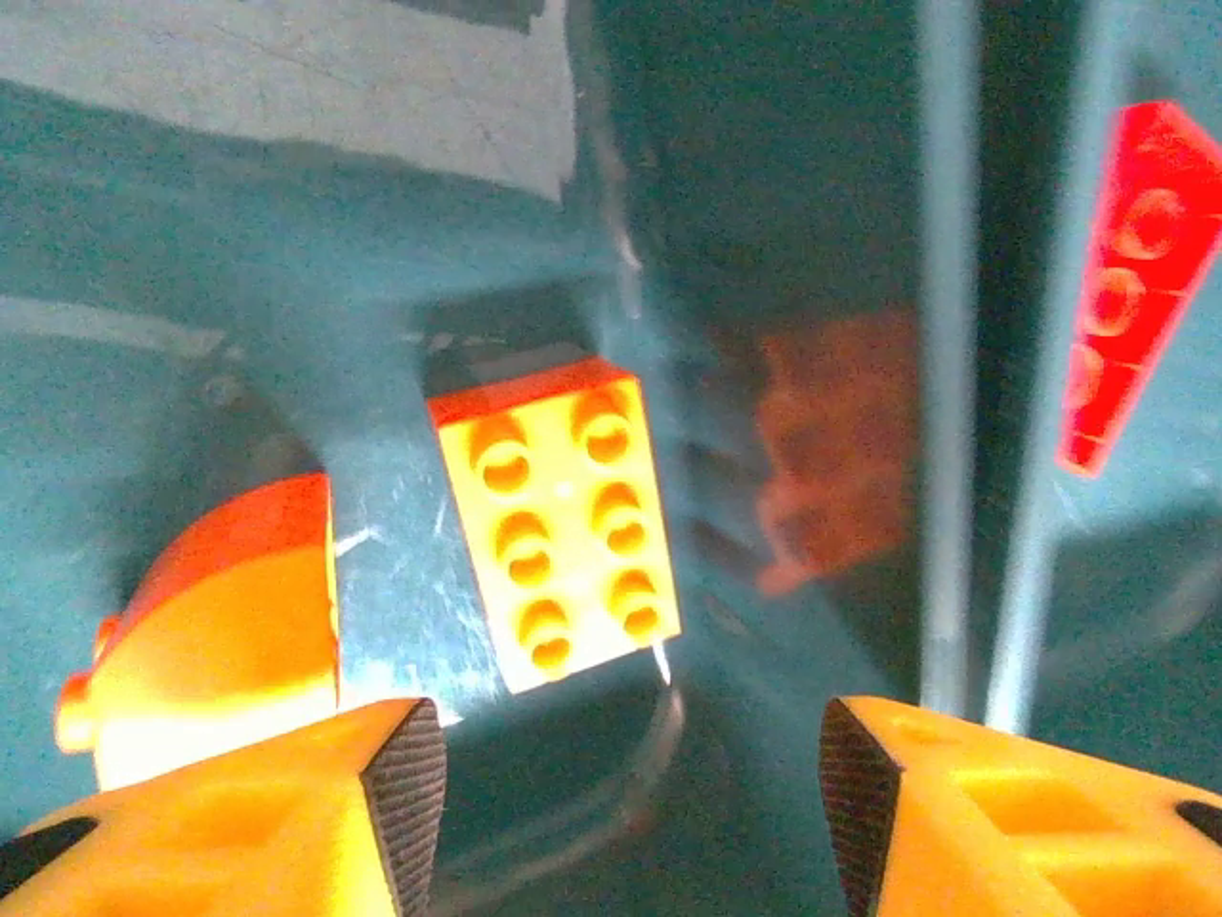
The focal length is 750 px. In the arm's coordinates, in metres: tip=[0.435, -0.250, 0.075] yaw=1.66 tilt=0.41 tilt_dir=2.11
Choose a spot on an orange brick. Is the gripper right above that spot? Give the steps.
Orange brick: pixel (556, 522)
Where the gripper would land: (559, 621)
Error right in the picture: about 0.001 m
Error up in the picture: about 0.017 m
Picture right, in the arm's axes = (cos(yaw), sin(yaw)) = (cos(1.66), sin(1.66)) = (-0.089, 0.996)
Picture up, in the arm's axes = (-sin(yaw), cos(yaw)) = (-0.996, -0.089)
Move = error right * picture right + error up * picture up = 0.001 * (-0.089, 0.996) + 0.017 * (-0.996, -0.089) = (-0.017, -0.001) m
Goal = tip + move = (0.435, -0.250) + (-0.017, -0.001) = (0.418, -0.251) m
Distance to move = sqrt((-0.017)^2 + (-0.001)^2) = 0.017 m
Lined up (within 0.02 m)? 0.017 < 0.02, so yes
